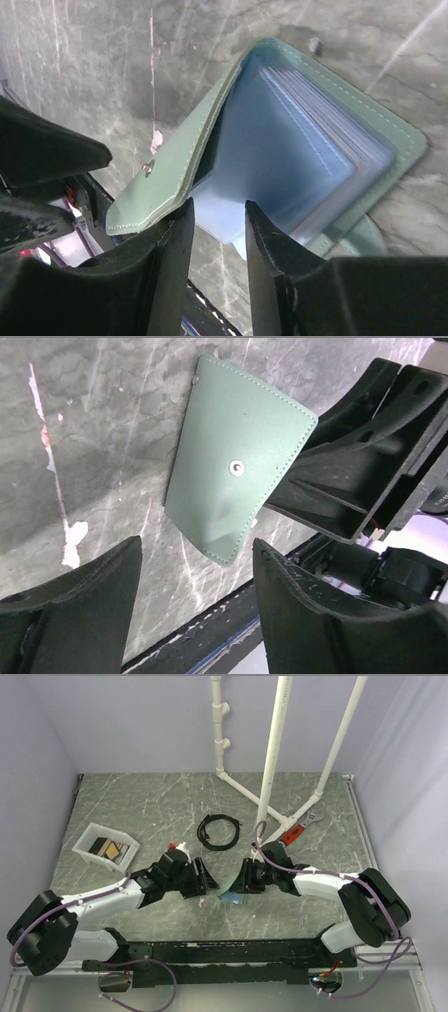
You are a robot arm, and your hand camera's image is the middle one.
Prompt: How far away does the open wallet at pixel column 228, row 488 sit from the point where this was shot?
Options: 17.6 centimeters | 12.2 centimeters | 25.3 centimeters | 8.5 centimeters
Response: 17.6 centimeters

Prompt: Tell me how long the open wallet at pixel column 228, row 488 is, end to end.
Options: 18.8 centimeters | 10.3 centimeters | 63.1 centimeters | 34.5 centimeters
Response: 10.3 centimeters

